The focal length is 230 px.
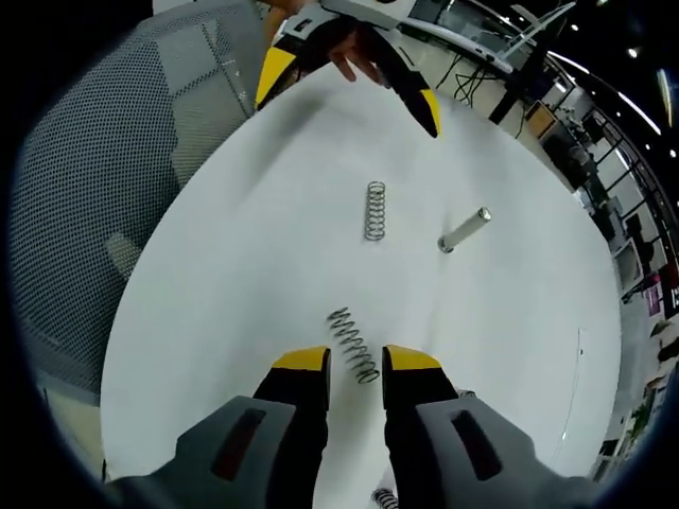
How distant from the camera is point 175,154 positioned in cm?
16.0

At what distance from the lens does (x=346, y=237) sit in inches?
6.71

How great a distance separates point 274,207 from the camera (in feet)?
0.55

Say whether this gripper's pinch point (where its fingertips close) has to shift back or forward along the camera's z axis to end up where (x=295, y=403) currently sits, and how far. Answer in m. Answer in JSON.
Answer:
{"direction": "back", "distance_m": 0.064}

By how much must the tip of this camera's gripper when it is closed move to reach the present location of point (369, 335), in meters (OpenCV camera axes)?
(0.010, -0.005, 0.018)

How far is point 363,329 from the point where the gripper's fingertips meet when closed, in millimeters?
22

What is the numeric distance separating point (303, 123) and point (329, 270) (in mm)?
172

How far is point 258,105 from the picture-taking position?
0.350ft

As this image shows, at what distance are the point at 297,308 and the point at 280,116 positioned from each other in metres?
0.21

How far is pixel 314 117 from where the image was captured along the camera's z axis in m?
0.23

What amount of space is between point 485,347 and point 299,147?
25.3 centimetres

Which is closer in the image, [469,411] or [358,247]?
[469,411]

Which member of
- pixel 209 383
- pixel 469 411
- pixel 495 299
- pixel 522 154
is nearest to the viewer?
pixel 469 411

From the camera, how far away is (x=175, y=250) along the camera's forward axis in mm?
132

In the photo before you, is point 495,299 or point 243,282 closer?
point 243,282

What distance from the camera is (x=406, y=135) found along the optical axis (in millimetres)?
253

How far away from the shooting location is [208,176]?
16.5 centimetres

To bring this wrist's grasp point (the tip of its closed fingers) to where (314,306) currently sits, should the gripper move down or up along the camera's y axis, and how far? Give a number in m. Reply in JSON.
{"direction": "up", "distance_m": 0.025}

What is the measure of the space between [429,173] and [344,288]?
0.16 m

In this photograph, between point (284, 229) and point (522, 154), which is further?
point (522, 154)

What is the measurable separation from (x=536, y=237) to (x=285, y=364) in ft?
1.15

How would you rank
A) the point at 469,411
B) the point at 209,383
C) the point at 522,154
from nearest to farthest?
the point at 469,411, the point at 209,383, the point at 522,154

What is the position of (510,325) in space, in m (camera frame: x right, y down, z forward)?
(0.162, 0.074, 0.173)

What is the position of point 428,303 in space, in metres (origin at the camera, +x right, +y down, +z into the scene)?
(0.061, 0.041, 0.163)

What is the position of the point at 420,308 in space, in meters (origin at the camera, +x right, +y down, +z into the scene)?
(0.054, 0.043, 0.160)

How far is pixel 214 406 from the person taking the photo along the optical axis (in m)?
0.10

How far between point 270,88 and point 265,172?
8.4cm
